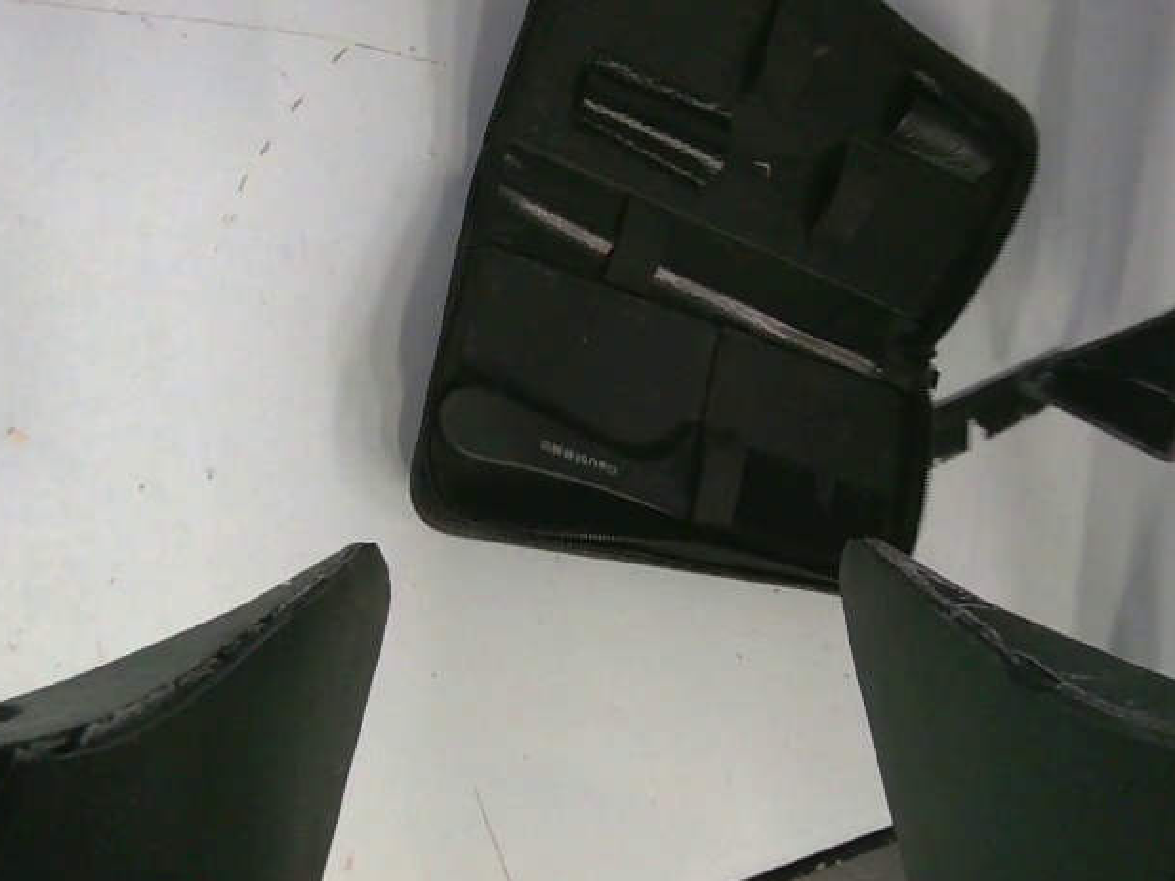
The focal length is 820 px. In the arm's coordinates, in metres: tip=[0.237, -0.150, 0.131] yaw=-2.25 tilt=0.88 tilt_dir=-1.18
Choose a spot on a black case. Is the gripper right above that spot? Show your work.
Black case: at (758, 166)
Going straight down, the gripper lands at: (424, 480)
Offset right in the picture ≈ 0.119 m
Offset up in the picture ≈ 0.101 m
Picture right, in the arm's axes = (cos(yaw), sin(yaw)) = (cos(-2.25), sin(-2.25)) = (-0.628, -0.778)
Picture up, in the arm's axes = (-sin(yaw), cos(yaw)) = (0.778, -0.628)
Move = offset right × picture right + offset up × picture up = 0.119 × (-0.628, -0.778) + 0.101 × (0.778, -0.628) = (0.004, -0.156) m
Goal = tip + move = (0.237, -0.150) + (0.004, -0.156) = (0.241, -0.306) m
Distance to move = √(0.004² + (-0.156)²) = 0.156 m
Lined up (within 0.02 m)? 0.156 ≥ 0.02, so no
